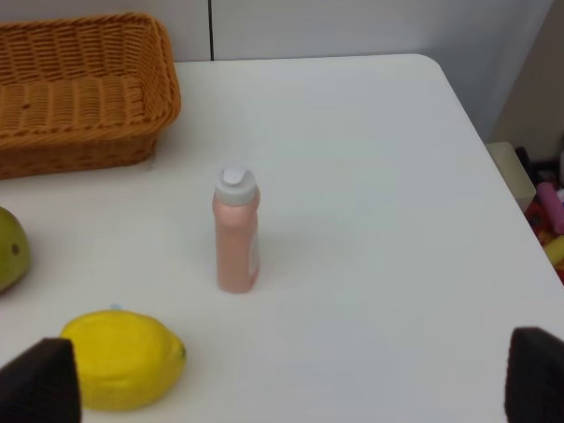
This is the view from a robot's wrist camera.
**Question:** Could you estimate how far the light orange-tan basket near (71, 94) is from the camera? Report lengths in centimeters. Format: JSON
**Answer:** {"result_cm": 60.6}

**Question:** Could you estimate how far the pink bottle near (236, 232) is from the camera? Report lengths in centimeters. Format: JSON
**Answer:** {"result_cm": 40.7}

**Question:** Could you estimate how far the yellow lemon near (127, 358) is from the camera? Report lengths in centimeters. Format: JSON
**Answer:** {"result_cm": 34.8}

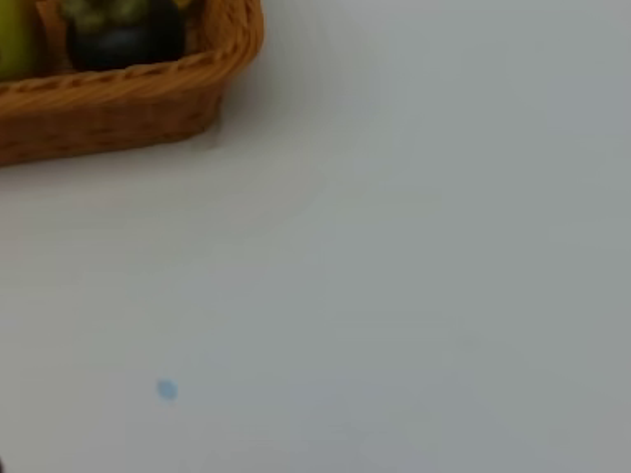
**Question:** Could you estimate how far the white table near (501, 206) is from the camera? Report lengths in centimeters. Format: JSON
**Answer:** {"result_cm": 50.1}

**Question:** Could you estimate how far the point at (430, 289) is from the camera? Report lengths in centimeters. Format: JSON
**Answer:** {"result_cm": 46.8}

**Question:** Could you estimate how far the point at (621, 409) is from the camera? Report lengths in centimeters. Format: JSON
**Answer:** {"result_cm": 42.1}

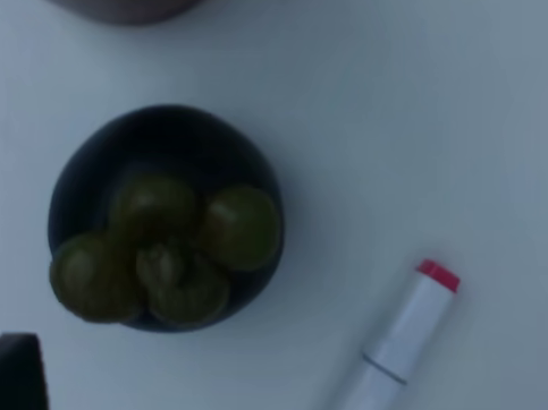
**Question:** Could you estimate how far the point at (150, 66) is from the camera? Report lengths in centimeters. Format: JSON
**Answer:** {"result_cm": 23.4}

**Question:** Could you estimate how far the white-pink marker near (396, 356) is from the camera? Report lengths in centimeters. Format: JSON
**Answer:** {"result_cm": 24.0}

**Question:** Could you estimate how far the point at (203, 9) is from the camera? Report lengths in centimeters. Format: JSON
**Answer:** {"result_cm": 23.6}

